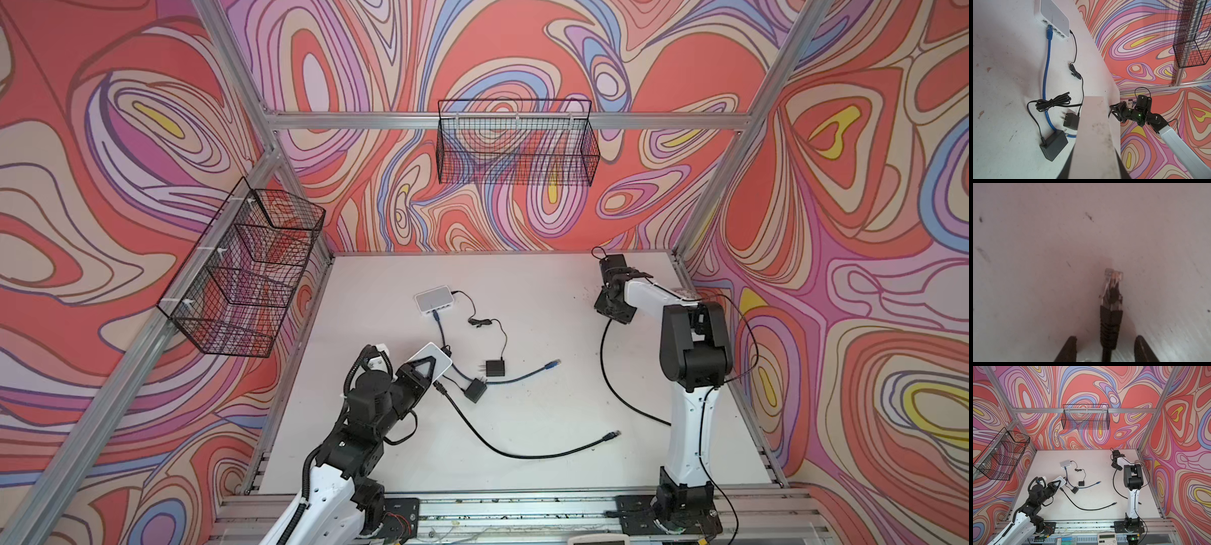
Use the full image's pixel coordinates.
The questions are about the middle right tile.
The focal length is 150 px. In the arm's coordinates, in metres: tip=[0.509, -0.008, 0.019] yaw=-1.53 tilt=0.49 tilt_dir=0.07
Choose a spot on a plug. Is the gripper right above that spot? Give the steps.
Plug: at (1112, 287)
Where the gripper would land: (1101, 345)
Error right in the image ≈ 0.006 m
Error up in the image ≈ 0.035 m
Image right, in the arm's axes = (cos(yaw), sin(yaw)) = (cos(-1.53), sin(-1.53)) = (0.041, -0.999)
Image up, in the arm's axes = (-sin(yaw), cos(yaw)) = (0.999, 0.041)
Move = error right × image right + error up × image up = 0.006 × (0.041, -0.999) + 0.035 × (0.999, 0.041) = (0.035, -0.005) m
Target = tip + move = (0.509, -0.008) + (0.035, -0.005) = (0.544, -0.013) m
Length of the move = √(0.035² + (-0.005)²) = 0.035 m
Lined up (within 0.02 m)? 0.035 ≥ 0.02, so no
